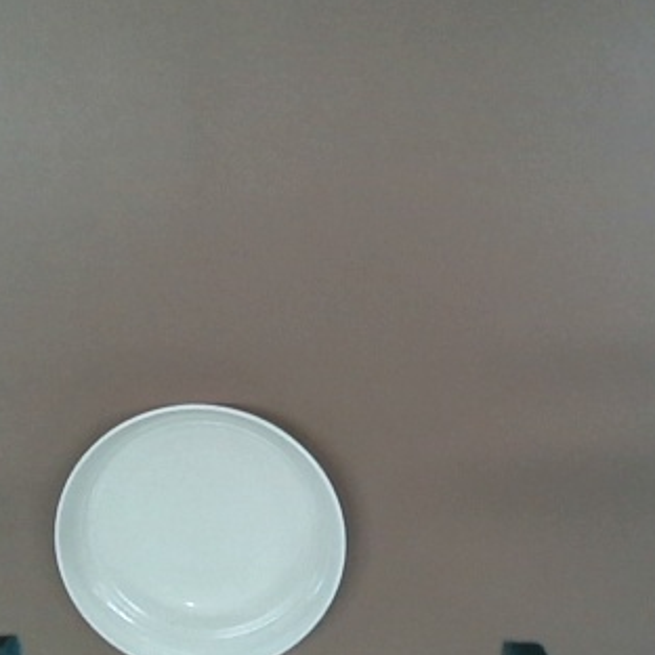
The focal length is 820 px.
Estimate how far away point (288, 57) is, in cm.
51.1
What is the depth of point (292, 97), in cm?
51.6
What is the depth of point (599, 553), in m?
0.577
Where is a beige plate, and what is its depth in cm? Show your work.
Location: (200, 538)
Opposite edges: (55, 539), (347, 539)
Span in pixels = 347 - 55 = 292 px
Actual span ~ 20.0 cm
Distance = focal length * actual span / span in pixels = 820 * 20.0 / 292 = 56.2 cm
